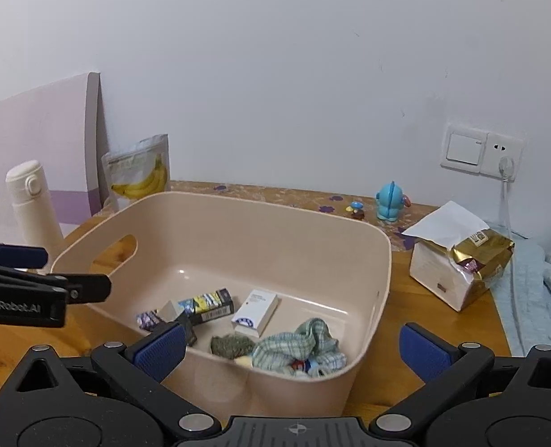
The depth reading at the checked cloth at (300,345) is 25 cm.
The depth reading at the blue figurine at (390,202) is 56 cm.
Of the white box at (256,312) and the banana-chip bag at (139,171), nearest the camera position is the white box.
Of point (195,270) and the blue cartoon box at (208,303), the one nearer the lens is the blue cartoon box at (208,303).
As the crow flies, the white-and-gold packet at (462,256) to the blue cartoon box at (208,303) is 31 cm.
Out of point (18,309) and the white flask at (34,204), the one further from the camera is the white flask at (34,204).
